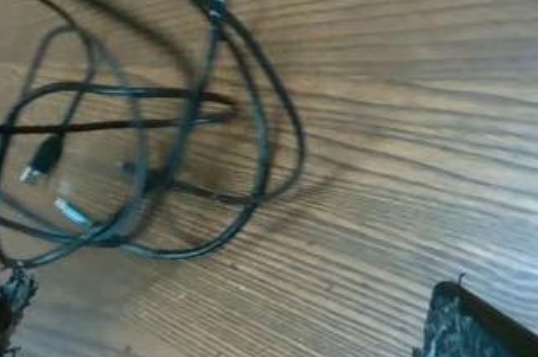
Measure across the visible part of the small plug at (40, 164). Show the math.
True span ~ 4.7 cm
Edge pixels: (29, 182), (60, 137)
Apparent span = sqrt((60 - 29)**2 + (182 - 137)**2) = 55 px
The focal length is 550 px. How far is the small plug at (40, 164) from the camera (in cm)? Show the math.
Distance = focal length * true span / apparent span = 550 * 4.7 / 55 = 47.0 cm
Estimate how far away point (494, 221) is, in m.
0.215
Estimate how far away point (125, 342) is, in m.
0.327
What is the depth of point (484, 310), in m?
0.078
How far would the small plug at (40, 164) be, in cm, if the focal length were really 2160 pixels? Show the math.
Distance = focal length * true span / apparent span = 2160 * 4.7 / 55 = 184.6 cm
